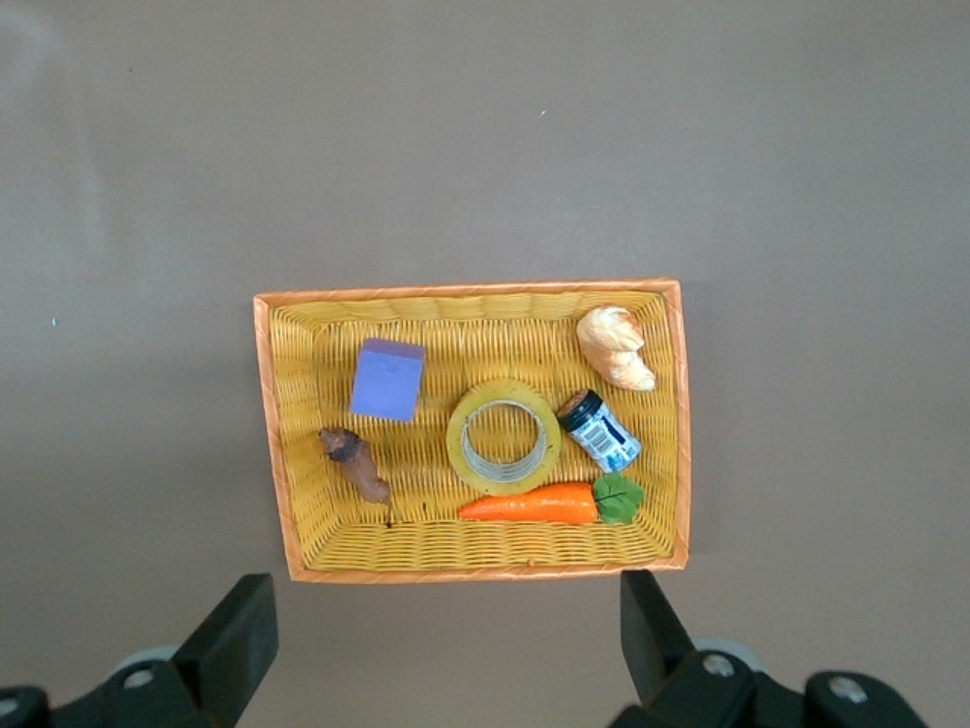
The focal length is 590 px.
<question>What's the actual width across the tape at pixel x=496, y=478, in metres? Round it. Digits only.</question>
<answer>0.11</answer>
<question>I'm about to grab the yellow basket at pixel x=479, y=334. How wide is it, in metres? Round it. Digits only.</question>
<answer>0.39</answer>
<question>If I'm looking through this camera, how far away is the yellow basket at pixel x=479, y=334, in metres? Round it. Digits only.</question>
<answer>0.60</answer>
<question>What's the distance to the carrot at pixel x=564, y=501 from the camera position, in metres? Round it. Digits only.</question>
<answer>0.59</answer>
